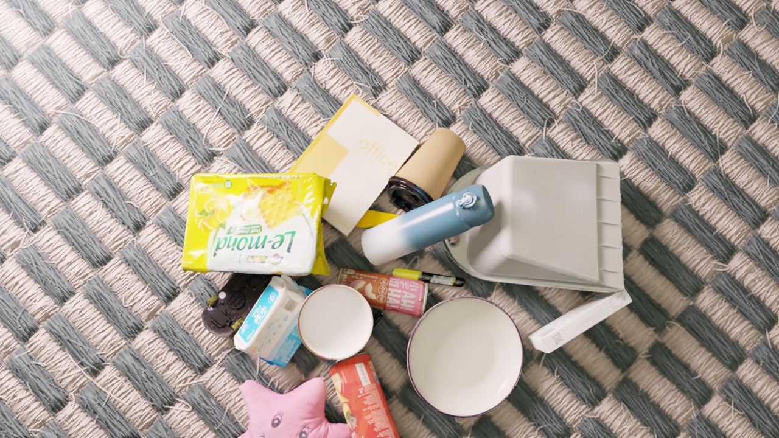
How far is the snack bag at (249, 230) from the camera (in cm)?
87.6
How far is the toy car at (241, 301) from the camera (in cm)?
91.8
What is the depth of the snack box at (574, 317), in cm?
89.4
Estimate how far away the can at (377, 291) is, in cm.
91.2
